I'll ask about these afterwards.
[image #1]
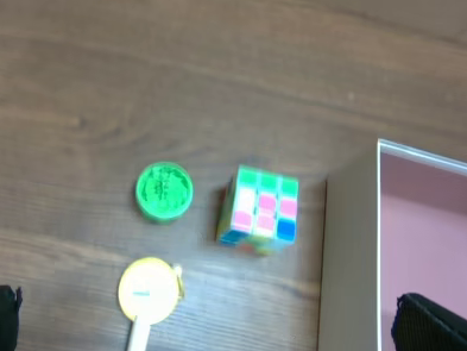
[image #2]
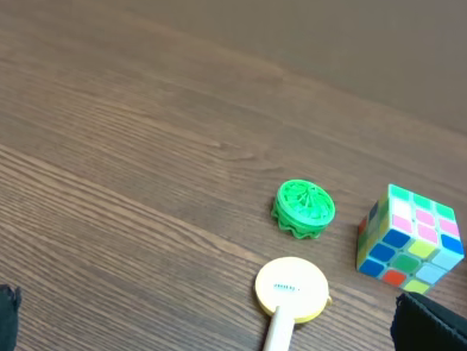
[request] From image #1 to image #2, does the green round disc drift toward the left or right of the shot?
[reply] right
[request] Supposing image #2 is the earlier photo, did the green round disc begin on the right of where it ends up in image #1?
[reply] yes
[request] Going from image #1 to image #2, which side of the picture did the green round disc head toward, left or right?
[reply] right
